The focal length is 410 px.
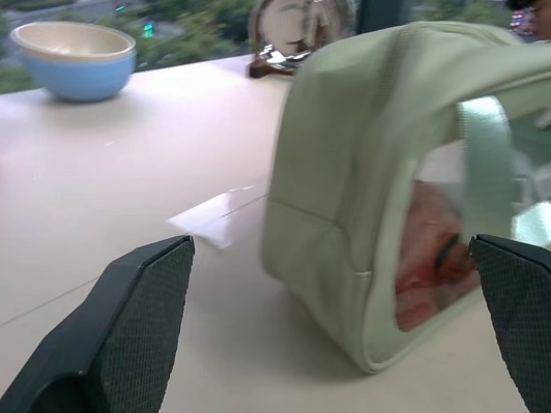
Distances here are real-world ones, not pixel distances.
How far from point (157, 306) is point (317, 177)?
134 mm

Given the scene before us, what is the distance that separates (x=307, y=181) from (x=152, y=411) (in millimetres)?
146

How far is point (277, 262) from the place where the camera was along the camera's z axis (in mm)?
235

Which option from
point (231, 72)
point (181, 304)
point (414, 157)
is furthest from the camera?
point (231, 72)

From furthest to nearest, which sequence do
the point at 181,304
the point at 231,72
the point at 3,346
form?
the point at 231,72 → the point at 3,346 → the point at 181,304

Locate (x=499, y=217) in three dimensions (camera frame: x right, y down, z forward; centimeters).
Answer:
(9.6, 0.5, 17.0)

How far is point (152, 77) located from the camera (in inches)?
24.52

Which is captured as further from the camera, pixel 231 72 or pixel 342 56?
pixel 231 72

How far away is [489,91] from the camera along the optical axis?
16.7 centimetres

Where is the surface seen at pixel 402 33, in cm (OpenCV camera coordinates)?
(5.7, -7.7, 18.1)

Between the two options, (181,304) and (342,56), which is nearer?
(181,304)

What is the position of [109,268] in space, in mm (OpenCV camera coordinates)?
(-31, 12, 77)

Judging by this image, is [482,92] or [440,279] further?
[440,279]

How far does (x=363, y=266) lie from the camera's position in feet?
0.591

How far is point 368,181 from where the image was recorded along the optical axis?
172 millimetres

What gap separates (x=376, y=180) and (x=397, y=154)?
0.014 meters

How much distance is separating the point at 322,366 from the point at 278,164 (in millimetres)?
111

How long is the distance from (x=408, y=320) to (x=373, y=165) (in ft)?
0.331

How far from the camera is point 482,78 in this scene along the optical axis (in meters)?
0.165

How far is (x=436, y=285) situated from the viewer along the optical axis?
22.7 centimetres

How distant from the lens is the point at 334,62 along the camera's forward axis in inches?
7.64

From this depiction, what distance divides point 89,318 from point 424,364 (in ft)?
0.671

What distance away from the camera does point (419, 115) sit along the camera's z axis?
15.9cm
